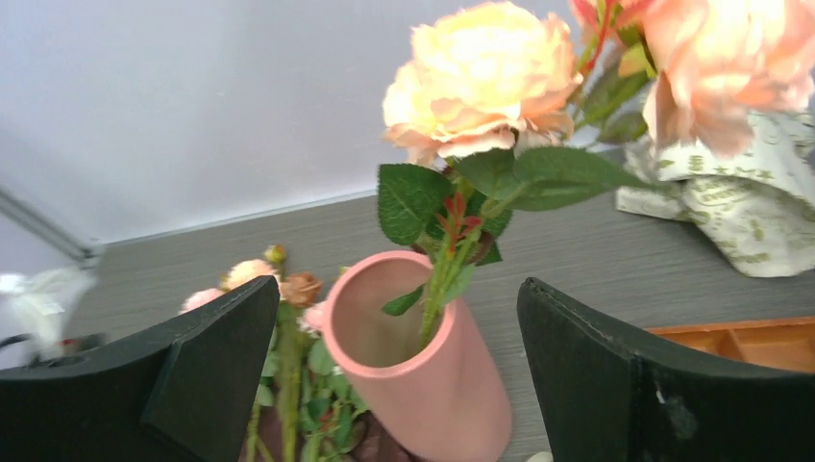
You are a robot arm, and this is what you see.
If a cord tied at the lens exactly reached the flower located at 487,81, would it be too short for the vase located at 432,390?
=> Yes
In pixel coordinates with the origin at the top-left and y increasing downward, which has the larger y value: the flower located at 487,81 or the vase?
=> The vase
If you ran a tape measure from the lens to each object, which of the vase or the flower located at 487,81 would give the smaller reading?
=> The flower
